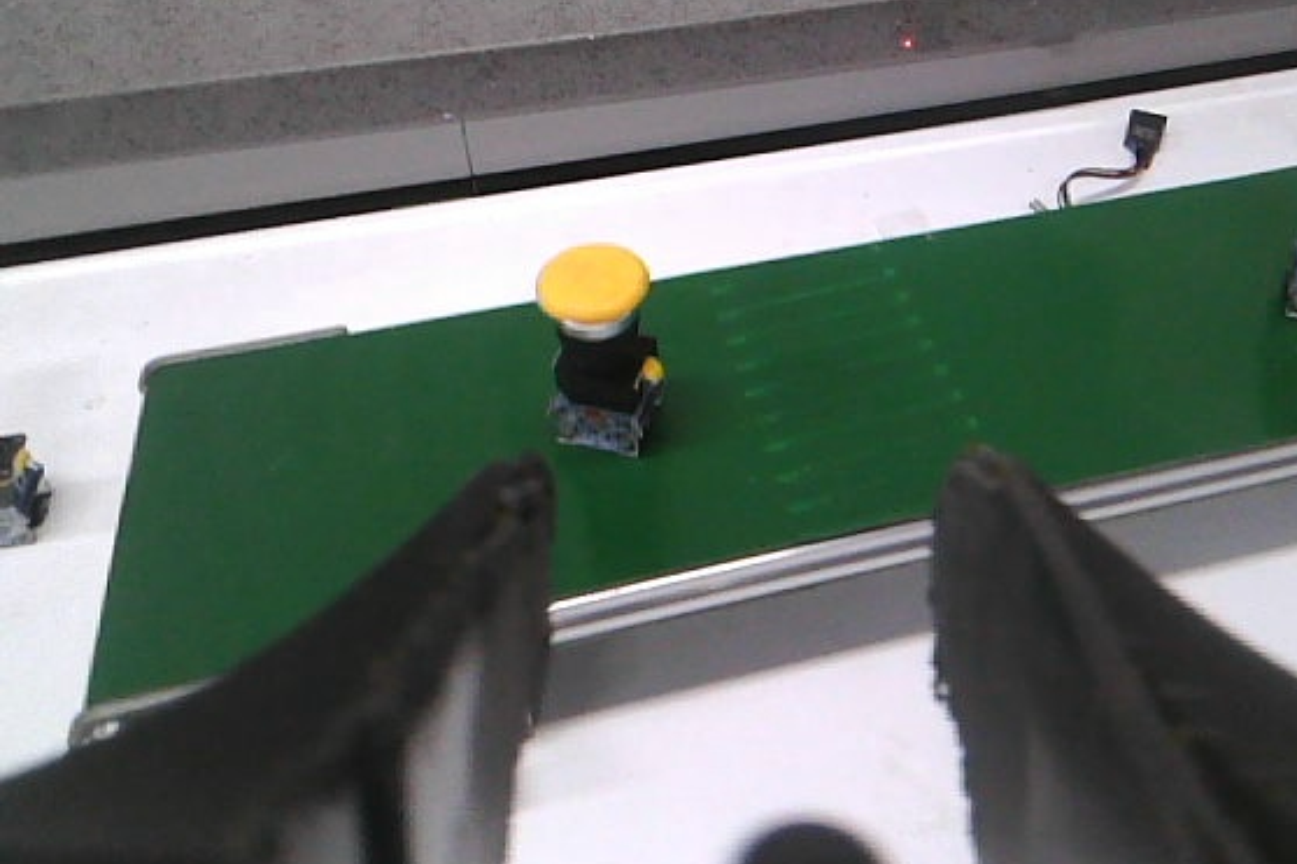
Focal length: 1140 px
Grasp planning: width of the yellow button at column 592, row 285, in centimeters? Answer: Approx. 3.7 centimeters
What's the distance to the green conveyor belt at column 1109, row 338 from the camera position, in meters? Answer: Approx. 0.458 meters
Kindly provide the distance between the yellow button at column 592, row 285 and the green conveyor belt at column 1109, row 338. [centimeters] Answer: Approx. 21.0 centimeters
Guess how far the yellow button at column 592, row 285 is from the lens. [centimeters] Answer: Approx. 39.0 centimeters
